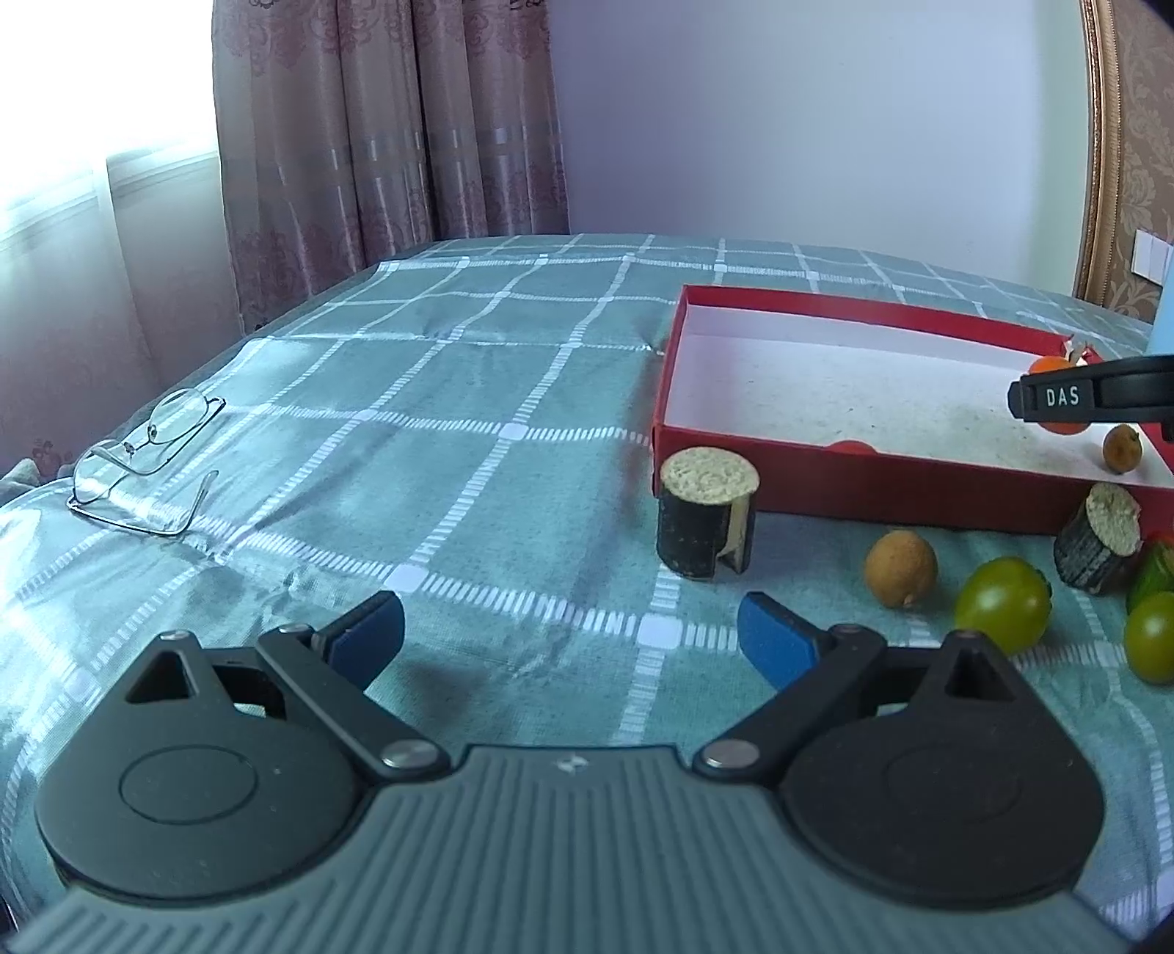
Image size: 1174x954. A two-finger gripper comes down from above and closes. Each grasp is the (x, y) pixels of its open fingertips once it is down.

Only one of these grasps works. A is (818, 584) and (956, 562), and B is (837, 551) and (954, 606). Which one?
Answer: A

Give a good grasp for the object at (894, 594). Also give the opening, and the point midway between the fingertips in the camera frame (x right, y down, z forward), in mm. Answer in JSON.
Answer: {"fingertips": [[817, 589], [958, 561]], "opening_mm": 63, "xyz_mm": [112, 38, 164]}

